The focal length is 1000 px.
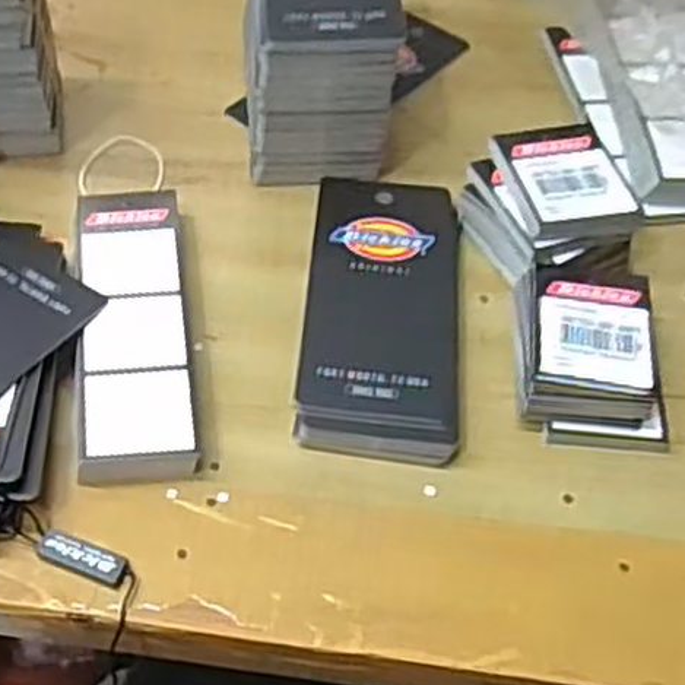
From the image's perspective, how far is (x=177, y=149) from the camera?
16.51 inches

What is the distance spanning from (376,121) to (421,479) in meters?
0.145

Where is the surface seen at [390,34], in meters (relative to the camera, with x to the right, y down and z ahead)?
(0.015, -0.111, 0.378)

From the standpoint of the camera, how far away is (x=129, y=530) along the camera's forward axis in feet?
1.007

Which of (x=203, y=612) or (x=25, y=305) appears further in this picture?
(x=25, y=305)

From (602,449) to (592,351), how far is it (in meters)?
0.032

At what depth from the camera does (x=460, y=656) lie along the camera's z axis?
29.6 centimetres

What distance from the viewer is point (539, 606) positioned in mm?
308

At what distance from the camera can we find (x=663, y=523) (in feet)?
1.086

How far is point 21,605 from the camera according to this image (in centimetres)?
28.9

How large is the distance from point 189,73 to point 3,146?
0.305 feet

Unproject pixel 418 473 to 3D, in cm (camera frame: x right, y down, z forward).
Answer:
(2.3, 4.3, 33.2)

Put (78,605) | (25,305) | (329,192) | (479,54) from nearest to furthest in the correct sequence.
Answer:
(78,605)
(25,305)
(329,192)
(479,54)

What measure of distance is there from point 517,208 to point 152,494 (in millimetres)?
166

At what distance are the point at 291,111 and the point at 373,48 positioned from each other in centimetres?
3.7

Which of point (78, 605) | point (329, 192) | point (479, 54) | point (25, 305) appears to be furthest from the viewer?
point (479, 54)

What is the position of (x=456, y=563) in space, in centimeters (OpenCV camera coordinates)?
(3.4, 6.8, 31.5)

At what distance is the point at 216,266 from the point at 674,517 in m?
0.178

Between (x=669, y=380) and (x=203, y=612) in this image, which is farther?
(x=669, y=380)

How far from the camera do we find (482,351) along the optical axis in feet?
1.204

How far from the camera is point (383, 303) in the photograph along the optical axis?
0.364 m

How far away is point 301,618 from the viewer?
0.298 meters
